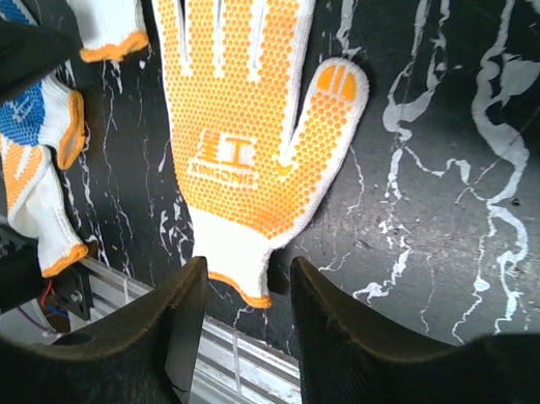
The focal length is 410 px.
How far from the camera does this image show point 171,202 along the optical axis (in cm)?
31.8

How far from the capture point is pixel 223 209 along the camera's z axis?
269mm

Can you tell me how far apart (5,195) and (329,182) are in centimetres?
45.9

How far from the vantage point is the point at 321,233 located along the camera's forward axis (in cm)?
24.6

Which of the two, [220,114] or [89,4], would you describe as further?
[89,4]

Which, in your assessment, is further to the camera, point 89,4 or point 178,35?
point 89,4

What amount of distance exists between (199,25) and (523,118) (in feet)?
0.59

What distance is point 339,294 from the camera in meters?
0.10

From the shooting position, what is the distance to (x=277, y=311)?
0.29 meters

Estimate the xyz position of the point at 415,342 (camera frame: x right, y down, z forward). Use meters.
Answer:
(0.026, 0.025, 0.073)

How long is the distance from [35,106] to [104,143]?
0.307 ft

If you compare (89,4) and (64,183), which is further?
(64,183)

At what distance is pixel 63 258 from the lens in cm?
42.3

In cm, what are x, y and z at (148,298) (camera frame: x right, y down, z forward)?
(-2.9, 2.3, 9.6)

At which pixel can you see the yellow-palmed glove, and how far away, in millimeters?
[235,114], 245 millimeters

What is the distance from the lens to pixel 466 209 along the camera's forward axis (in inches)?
7.69

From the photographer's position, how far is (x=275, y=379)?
0.31m

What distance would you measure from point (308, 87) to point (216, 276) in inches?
5.89
